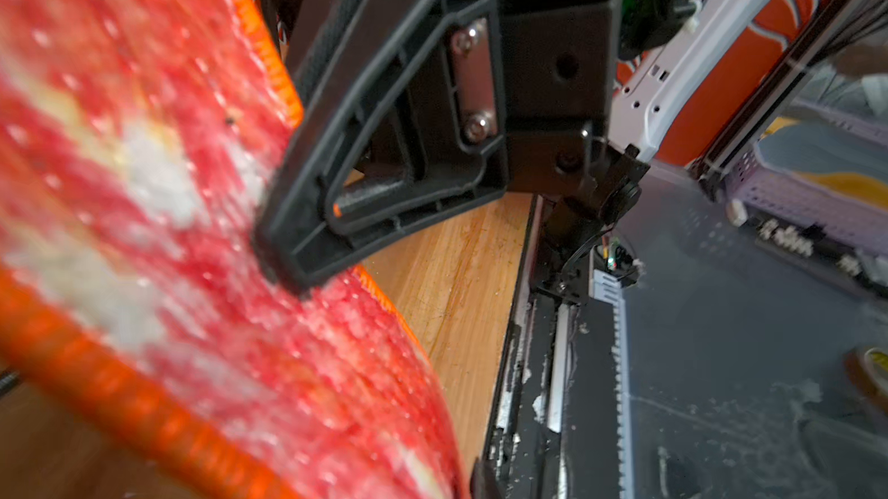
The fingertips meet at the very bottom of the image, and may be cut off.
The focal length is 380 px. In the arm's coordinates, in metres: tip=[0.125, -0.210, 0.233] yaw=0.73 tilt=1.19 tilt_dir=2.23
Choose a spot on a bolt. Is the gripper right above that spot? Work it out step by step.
Bolt: at (477, 123)
Where the gripper would land: (430, 486)
Gap right in the image: about 0.003 m
Gap up in the image: about 0.067 m
Image right, in the arm's axes = (cos(yaw), sin(yaw)) = (cos(0.73), sin(0.73)) = (0.745, 0.667)
Image up, in the arm's axes = (-sin(yaw), cos(yaw)) = (-0.667, 0.745)
Move = gap right * image right + gap up * image up = 0.003 * (0.745, 0.667) + 0.067 * (-0.667, 0.745) = (-0.042, 0.052) m
Goal = tip + move = (0.125, -0.210) + (-0.042, 0.052) = (0.083, -0.158) m
Length of the move = sqrt((-0.042)^2 + 0.052^2) = 0.067 m
Lined up (within 0.02 m)? 0.067 >= 0.02, so no
